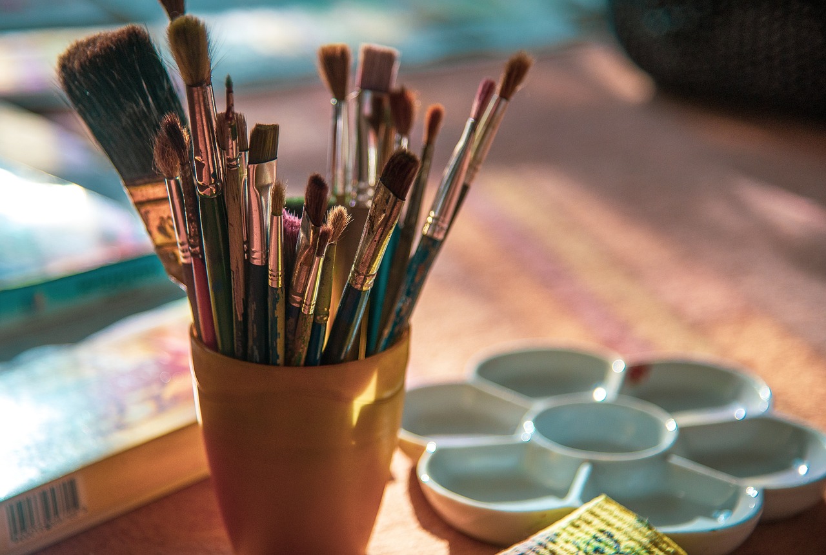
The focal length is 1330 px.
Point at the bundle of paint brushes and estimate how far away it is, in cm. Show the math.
Pixel: (247, 197)
Opposite edges: (62, 85), (432, 260)
Apparent size = sqrt((432 - 62)^2 + (260 - 85)^2) = 409 px
Physical size ≈ 15.2 cm
Depth = focal length * physical size / apparent size = 1330 * 15.2 / 409 = 49.4 cm
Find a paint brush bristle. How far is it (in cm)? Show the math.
Pixel: (120, 96)
Opposite edges: (99, 33), (147, 179)
Apparent size = sqrt((147 - 99)^2 + (179 - 33)^2) = 154 px
Physical size ≈ 5.8 cm
Depth = focal length * physical size / apparent size = 1330 * 5.8 / 154 = 50.1 cm
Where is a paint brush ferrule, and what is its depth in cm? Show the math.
Pixel: (450, 185)
Opposite edges: (433, 237), (473, 119)
Apparent size = sqrt((473 - 433)^2 + (237 - 119)^2) = 125 px
Physical size ≈ 4.9 cm
Depth = focal length * physical size / apparent size = 1330 * 4.9 / 125 = 52.1 cm
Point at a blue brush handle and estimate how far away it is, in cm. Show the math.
Pixel: (412, 287)
Opposite edges: (382, 350), (432, 238)
Apparent size = sqrt((432 - 382)^2 + (350 - 238)^2) = 123 px
Physical size ≈ 4.8 cm
Depth = focal length * physical size / apparent size = 1330 * 4.8 / 123 = 51.9 cm
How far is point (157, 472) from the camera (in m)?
0.579
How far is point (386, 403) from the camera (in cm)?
50.6
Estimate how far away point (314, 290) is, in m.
0.477
